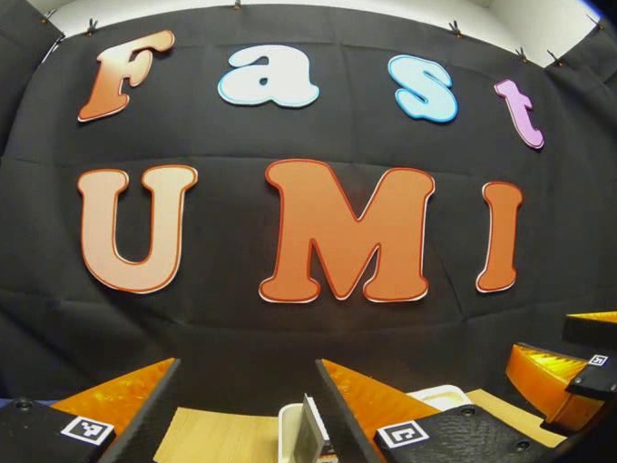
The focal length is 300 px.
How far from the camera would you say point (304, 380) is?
0.60m

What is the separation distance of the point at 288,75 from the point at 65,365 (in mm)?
1045

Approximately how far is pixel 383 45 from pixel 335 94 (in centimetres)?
27.6

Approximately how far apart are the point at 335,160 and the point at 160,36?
0.60 meters

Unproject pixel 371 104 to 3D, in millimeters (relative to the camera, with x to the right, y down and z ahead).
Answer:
(163, -335, 622)

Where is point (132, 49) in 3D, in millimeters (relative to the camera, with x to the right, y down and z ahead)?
(-433, -559, 518)

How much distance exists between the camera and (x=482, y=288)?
58.2 cm

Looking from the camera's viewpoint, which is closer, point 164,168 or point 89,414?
point 89,414

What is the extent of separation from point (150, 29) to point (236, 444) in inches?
48.80

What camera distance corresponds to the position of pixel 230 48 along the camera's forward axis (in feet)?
1.86

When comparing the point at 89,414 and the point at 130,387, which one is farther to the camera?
the point at 130,387

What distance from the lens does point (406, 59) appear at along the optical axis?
2.023ft

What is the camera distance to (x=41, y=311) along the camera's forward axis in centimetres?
47.2

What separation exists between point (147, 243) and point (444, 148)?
70.1cm

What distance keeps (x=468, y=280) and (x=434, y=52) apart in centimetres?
69.3

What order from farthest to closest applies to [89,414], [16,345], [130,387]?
[16,345] > [130,387] > [89,414]

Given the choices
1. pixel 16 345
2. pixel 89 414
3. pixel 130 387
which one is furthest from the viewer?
pixel 16 345

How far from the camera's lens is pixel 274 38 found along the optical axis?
0.59 metres

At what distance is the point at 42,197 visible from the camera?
18.76 inches

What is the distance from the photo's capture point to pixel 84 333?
20.54 inches

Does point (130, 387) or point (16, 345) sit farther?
point (16, 345)

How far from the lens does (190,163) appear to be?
0.55 metres

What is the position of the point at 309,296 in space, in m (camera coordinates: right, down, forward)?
(0.006, 0.149, 0.579)
